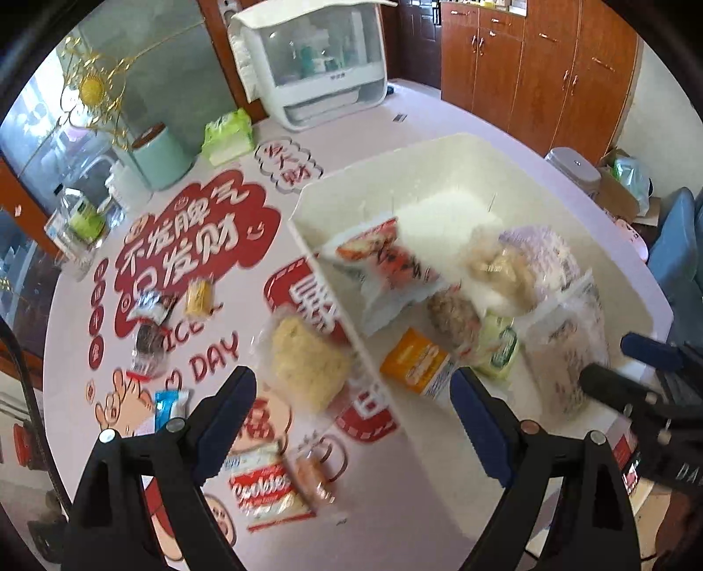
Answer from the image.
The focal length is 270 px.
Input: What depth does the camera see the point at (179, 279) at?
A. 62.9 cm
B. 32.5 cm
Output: B
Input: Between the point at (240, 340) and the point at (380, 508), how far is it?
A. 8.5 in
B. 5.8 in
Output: A
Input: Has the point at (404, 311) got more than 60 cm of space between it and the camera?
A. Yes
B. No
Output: B
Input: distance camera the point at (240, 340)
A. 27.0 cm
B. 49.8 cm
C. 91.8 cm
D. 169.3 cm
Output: A
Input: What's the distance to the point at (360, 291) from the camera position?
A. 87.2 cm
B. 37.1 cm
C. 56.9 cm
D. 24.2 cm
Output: D
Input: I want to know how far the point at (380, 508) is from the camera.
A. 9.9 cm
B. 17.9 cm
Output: B
